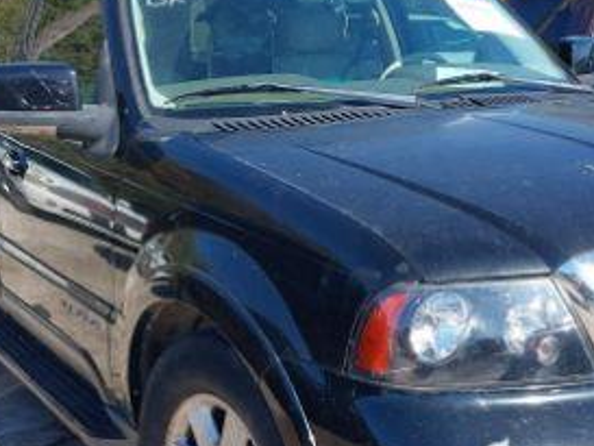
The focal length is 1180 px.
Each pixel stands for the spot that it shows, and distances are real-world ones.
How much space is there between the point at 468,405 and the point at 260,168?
0.88m

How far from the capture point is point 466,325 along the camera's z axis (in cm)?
251

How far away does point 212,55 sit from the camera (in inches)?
149

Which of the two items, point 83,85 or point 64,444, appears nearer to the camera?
point 83,85

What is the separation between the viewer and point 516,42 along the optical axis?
4391 mm

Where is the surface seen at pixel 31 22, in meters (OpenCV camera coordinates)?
(-0.99, -0.75, 4.49)

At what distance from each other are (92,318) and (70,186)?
1.44 feet

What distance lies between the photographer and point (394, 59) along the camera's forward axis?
405 cm

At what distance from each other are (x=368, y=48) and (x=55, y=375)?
63.3 inches

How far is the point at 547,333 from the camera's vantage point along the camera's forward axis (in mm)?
2518

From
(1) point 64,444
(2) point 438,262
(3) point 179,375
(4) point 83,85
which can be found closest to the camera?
(2) point 438,262

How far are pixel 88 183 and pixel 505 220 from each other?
5.05 ft

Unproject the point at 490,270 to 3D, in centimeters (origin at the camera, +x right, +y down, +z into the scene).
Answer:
(42, 10, 253)

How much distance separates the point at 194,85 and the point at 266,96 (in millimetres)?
224

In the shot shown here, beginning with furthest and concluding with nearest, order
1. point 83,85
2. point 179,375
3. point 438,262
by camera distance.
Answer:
point 83,85 → point 179,375 → point 438,262

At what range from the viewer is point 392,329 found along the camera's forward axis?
8.17 feet

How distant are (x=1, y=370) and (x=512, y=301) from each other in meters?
3.65

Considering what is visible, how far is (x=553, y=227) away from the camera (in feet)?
8.62

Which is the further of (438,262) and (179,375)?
(179,375)

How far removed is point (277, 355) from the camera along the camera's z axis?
8.76ft

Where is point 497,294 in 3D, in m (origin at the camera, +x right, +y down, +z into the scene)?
(0.43, 0.15, 2.53)

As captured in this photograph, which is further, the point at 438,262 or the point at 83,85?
the point at 83,85

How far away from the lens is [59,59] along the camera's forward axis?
4.16 m
